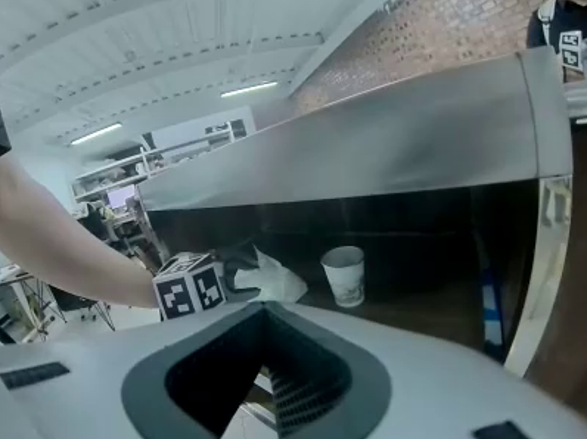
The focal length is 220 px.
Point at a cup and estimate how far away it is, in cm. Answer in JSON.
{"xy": [344, 274], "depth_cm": 32.2}
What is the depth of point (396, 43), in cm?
194.1
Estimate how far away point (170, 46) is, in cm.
249.5
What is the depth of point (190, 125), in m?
4.106
